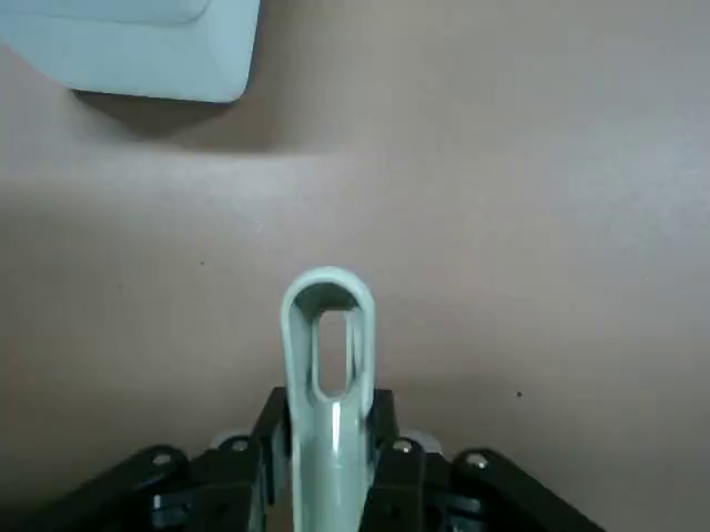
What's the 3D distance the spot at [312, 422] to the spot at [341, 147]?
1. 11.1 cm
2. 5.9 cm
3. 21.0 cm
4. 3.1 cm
3.
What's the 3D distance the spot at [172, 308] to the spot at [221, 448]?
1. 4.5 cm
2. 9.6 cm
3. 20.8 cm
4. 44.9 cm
3.
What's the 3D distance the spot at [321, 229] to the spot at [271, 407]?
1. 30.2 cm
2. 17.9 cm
2.
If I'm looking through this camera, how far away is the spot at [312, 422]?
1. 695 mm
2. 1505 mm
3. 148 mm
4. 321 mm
3.
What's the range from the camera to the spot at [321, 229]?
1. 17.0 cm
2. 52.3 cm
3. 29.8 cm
3.
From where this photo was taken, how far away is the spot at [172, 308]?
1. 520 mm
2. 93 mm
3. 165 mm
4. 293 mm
4.
